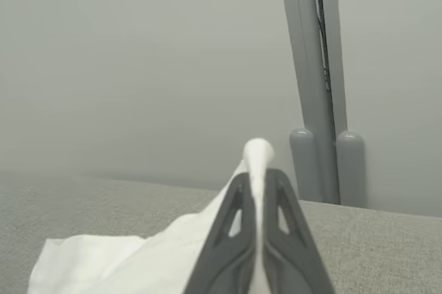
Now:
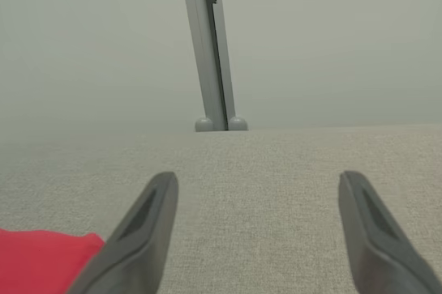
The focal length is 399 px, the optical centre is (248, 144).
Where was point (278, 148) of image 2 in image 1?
out of view
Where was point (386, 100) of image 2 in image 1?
out of view
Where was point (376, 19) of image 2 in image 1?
out of view
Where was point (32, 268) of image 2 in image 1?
out of view
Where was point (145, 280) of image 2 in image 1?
on the gripper
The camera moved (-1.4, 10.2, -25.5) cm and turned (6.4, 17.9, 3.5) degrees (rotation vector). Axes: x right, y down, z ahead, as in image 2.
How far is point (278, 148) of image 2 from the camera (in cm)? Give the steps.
Match in image 1: out of view, so can't triangulate
Estimated depth ≈ 44.9 cm
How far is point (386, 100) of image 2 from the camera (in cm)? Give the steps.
Match in image 1: out of view, so can't triangulate
Estimated depth ≈ 78.1 cm
